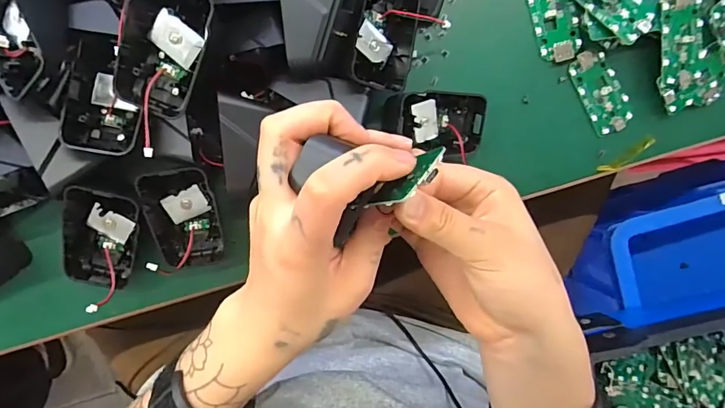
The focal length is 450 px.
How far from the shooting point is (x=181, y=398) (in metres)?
0.259

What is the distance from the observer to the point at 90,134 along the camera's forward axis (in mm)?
274

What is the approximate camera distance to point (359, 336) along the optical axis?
16.17 inches

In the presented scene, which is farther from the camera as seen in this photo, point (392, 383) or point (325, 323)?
point (392, 383)

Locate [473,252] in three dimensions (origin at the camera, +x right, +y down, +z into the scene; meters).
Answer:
(0.055, 0.024, 0.221)

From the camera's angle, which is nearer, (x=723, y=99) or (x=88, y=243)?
(x=88, y=243)

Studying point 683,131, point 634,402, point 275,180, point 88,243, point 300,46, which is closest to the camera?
point 275,180

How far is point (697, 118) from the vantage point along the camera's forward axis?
1.101 feet

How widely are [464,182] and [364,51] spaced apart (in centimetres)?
11.0

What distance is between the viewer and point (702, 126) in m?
0.335

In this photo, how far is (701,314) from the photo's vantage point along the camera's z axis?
40.9 cm

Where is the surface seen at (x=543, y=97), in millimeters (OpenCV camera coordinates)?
(133, -79, 330)

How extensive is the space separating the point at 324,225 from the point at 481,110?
174mm

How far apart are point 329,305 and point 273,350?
44 mm

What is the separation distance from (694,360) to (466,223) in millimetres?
366

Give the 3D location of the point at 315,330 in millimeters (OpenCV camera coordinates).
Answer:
(-25, 66, 232)

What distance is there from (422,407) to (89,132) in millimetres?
306

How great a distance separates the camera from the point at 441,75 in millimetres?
321

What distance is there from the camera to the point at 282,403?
0.336 meters

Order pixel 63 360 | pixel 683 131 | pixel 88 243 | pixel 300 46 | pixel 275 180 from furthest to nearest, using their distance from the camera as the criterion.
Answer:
pixel 63 360 > pixel 683 131 > pixel 88 243 > pixel 300 46 > pixel 275 180

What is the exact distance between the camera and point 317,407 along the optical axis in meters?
0.336

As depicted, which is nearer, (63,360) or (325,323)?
(325,323)

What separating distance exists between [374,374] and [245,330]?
0.529 ft
